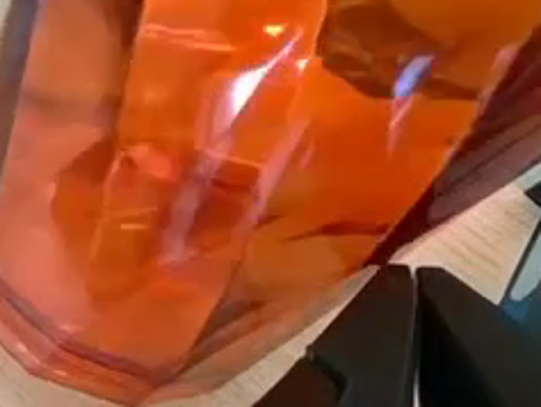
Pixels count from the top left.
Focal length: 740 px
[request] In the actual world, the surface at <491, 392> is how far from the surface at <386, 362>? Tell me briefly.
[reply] The 3D distance between the surface at <491, 392> and the surface at <386, 362> comes to 1.1 centimetres.
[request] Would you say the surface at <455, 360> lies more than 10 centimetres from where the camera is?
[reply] No
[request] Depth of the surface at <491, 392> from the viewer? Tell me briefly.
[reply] In camera coordinates, the surface at <491, 392> has a depth of 6.6 centimetres.
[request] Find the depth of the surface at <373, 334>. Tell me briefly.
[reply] The distance between the lens and the surface at <373, 334> is 8.0 centimetres.
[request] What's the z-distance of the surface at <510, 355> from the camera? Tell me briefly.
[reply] From the viewpoint of this photo, the surface at <510, 355> is 7.3 centimetres away.
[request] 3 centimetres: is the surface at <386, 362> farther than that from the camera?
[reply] Yes
